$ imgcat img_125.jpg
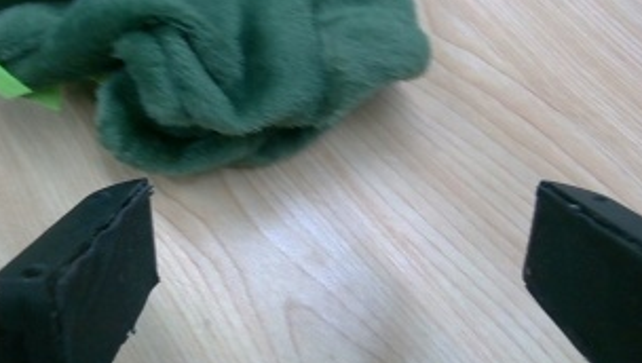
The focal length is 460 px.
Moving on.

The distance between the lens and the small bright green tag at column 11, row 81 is 12.9 cm.
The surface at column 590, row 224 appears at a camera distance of 8.0 cm.
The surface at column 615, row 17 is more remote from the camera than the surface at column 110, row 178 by 5.8 cm.
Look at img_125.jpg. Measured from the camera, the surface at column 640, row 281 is 7.0 cm away.
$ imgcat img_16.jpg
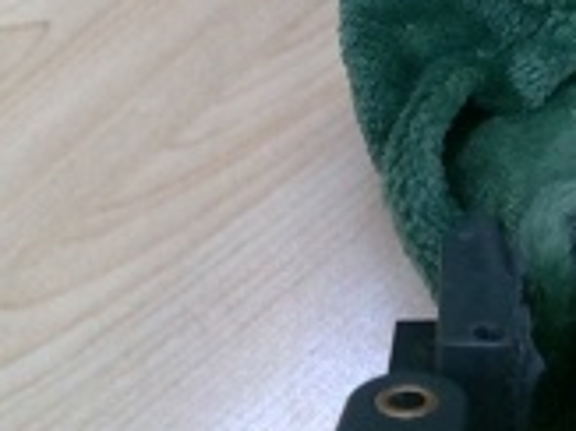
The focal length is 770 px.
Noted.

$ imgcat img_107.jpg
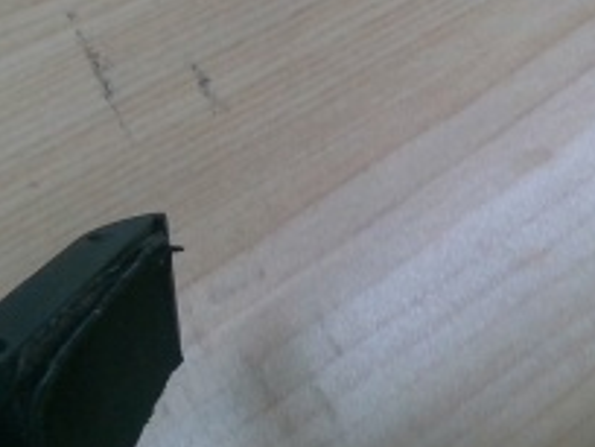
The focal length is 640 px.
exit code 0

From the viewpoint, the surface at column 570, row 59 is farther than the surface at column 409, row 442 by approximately 2.0 cm.
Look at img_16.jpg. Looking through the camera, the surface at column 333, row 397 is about 17.2 cm away.
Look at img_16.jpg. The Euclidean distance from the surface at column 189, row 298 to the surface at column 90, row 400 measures 3.0 cm.
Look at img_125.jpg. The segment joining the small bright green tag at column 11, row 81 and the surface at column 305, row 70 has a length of 8.7 cm.
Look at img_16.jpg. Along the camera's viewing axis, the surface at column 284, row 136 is 19.5 cm out.
